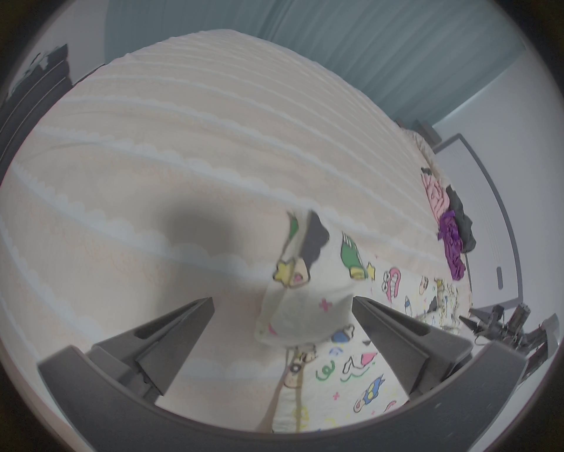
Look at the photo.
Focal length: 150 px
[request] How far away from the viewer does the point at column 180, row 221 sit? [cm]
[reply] 10.2cm, roughly.
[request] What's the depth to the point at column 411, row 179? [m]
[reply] I'd estimate 0.415m.
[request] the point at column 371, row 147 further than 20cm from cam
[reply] yes
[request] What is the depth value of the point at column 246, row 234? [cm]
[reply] It's roughly 12.0cm from the lens.
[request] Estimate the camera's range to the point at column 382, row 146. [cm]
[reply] It's 37.6cm away.
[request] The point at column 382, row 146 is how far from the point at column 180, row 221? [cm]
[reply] Somewhere around 52.4cm.
